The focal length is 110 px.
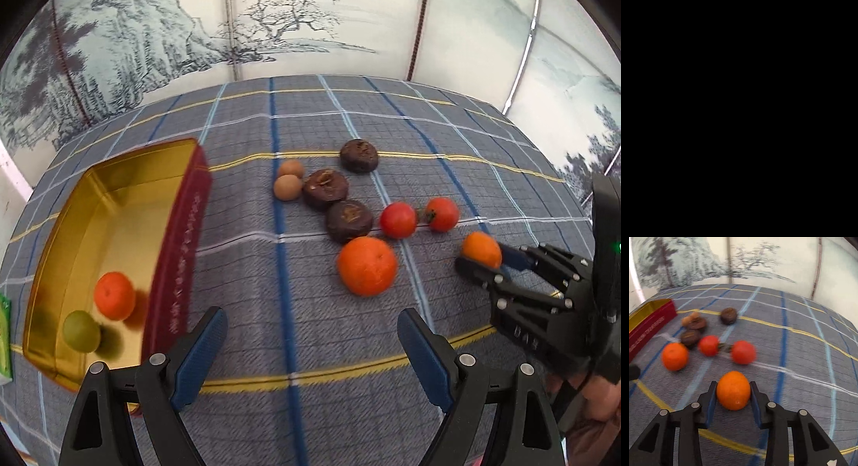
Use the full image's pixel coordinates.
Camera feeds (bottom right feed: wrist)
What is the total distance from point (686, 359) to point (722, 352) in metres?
0.056

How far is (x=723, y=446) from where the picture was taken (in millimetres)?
79

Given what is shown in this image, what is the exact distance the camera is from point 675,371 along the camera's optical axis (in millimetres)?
137

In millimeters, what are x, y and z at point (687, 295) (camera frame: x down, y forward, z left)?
(-248, 375, 232)

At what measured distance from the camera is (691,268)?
0.508 meters

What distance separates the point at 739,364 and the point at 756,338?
64 millimetres

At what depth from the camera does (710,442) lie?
8.1 centimetres

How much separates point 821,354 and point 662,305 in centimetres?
37.2

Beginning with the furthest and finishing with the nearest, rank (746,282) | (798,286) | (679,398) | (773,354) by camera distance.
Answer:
(746,282) → (798,286) → (773,354) → (679,398)

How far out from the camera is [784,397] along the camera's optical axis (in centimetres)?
12.0

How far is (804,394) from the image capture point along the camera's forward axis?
4.84 inches

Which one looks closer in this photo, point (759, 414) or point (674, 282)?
point (759, 414)

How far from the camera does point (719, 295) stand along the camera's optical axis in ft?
1.108

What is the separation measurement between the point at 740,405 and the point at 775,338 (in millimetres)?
138

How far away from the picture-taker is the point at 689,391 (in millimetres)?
119

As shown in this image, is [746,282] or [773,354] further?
[746,282]

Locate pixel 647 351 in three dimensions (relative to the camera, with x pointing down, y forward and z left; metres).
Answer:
(-0.002, 0.157, 0.196)
